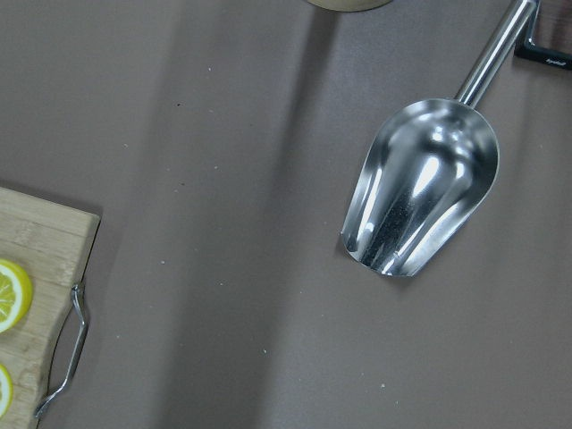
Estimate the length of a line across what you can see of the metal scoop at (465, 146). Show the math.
True size: about 8.4 cm
Opposite edges: (414, 104), (497, 173)
Apparent size = sqrt((497 - 414)^2 + (173 - 104)^2) = 108 px
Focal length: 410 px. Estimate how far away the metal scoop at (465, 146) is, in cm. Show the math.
Depth = focal length * true size / apparent size = 410 * 8.4 / 108 = 31.9 cm
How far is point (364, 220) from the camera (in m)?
0.344
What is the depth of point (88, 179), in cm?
37.8
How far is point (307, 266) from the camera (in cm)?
36.3
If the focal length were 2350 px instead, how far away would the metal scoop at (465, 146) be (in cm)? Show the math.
Depth = focal length * true size / apparent size = 2350 * 8.4 / 108 = 182.8 cm
